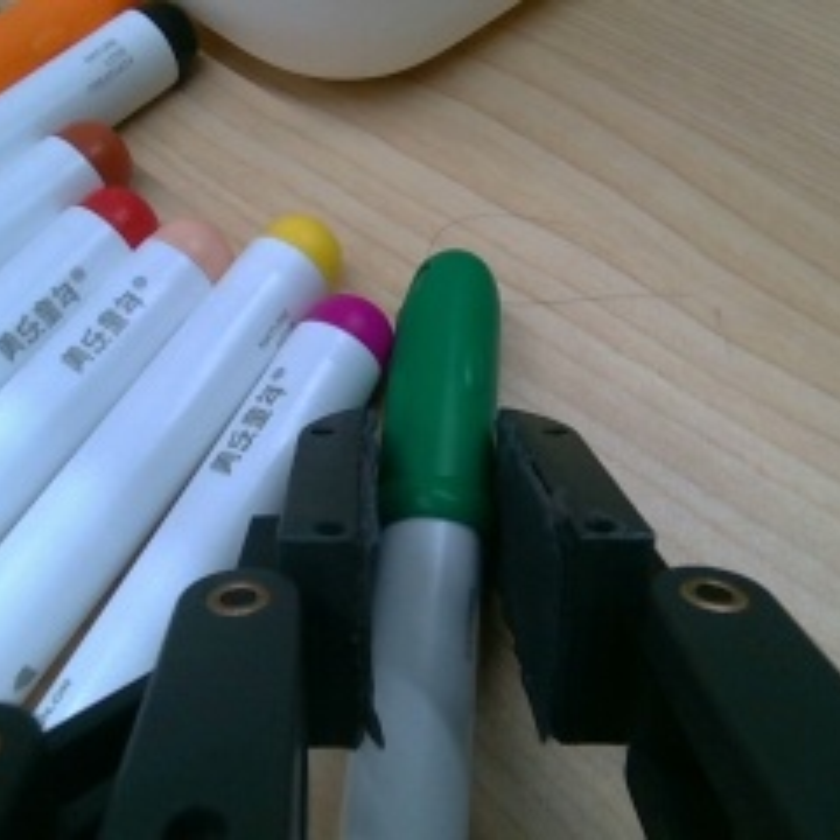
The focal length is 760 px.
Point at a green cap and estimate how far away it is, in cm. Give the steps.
Location: (446, 351)
Edge pixels: (390, 385), (495, 389)
Size in pixels = √((495 − 390)² + (389 − 385)²) = 105 px
Actual size ≈ 1.3 cm
Depth = focal length × actual size / size in pixels = 760 × 1.3 / 105 = 9.4 cm
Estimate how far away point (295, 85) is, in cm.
16.0
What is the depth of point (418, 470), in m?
0.090
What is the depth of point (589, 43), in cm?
16.7
